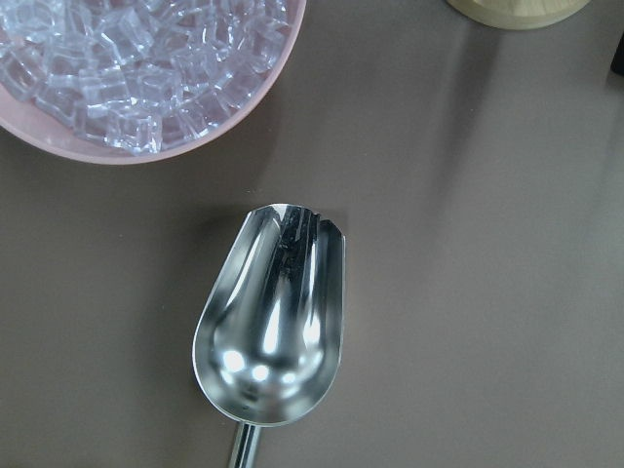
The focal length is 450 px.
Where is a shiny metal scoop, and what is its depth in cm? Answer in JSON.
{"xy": [267, 341], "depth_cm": 30.9}
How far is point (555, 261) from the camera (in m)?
0.332
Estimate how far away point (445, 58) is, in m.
0.323
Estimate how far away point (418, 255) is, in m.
0.332
